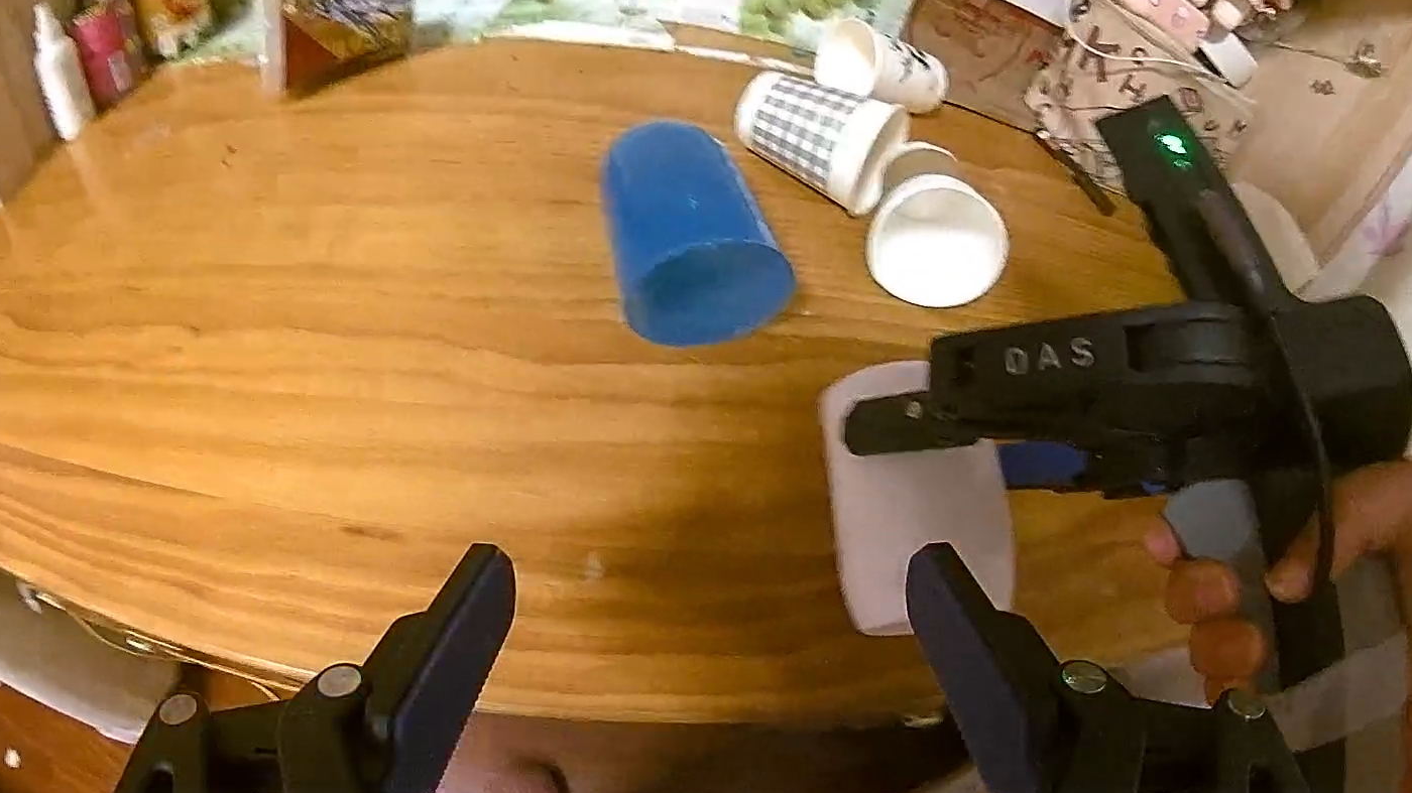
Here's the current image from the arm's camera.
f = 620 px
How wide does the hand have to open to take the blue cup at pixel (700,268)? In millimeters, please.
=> 62 millimeters wide.
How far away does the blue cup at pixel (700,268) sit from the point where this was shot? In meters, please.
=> The camera is 0.241 meters from the blue cup at pixel (700,268).
